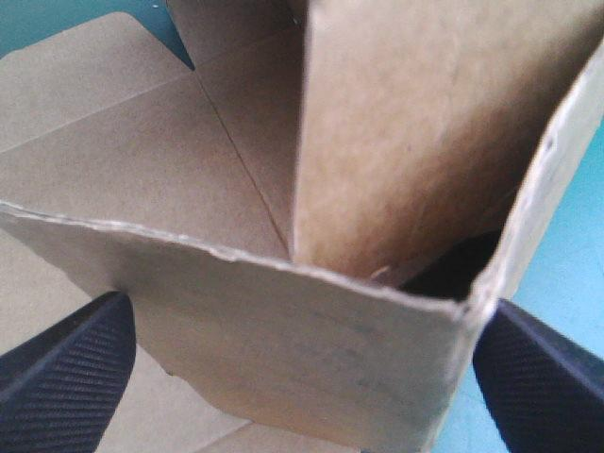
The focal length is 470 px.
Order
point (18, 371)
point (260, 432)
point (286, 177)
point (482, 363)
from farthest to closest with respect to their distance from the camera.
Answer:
point (286, 177)
point (260, 432)
point (482, 363)
point (18, 371)

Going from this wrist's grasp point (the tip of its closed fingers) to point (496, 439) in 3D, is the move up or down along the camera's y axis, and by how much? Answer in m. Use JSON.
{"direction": "down", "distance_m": 0.075}

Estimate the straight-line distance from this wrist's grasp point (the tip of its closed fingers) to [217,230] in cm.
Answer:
18.3

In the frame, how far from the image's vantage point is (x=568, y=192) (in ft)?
0.919

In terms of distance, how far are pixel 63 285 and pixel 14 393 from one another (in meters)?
0.241

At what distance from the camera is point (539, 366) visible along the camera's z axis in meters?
0.094

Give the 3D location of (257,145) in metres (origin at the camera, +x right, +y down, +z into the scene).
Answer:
(-0.031, -0.042, 0.332)

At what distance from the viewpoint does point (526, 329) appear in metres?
0.100

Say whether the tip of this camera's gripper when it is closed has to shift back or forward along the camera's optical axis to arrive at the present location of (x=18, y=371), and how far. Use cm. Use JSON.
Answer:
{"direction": "back", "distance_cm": 4.2}

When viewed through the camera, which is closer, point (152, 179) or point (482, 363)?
point (482, 363)

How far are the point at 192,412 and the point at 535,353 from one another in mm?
187

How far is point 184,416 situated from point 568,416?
196mm

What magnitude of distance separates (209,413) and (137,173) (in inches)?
6.95

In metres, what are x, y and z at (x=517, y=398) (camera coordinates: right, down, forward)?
(0.047, 0.042, 0.102)

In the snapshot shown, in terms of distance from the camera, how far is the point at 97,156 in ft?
1.140

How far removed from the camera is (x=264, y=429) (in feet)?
0.733

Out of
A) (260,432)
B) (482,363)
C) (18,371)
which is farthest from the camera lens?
(260,432)

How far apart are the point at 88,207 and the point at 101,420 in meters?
0.245

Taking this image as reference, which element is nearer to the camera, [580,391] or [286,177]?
[580,391]

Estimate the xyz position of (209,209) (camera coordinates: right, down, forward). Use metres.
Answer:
(-0.060, 0.003, 0.307)

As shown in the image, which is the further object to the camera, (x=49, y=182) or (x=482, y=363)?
(x=49, y=182)

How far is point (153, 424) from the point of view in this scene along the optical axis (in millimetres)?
235

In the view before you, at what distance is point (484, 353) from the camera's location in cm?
11.7

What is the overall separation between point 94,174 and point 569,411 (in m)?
0.328

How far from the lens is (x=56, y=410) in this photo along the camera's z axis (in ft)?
0.285

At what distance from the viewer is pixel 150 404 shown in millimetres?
240

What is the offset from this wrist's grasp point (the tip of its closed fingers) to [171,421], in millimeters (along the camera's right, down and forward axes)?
(-66, 76, 112)
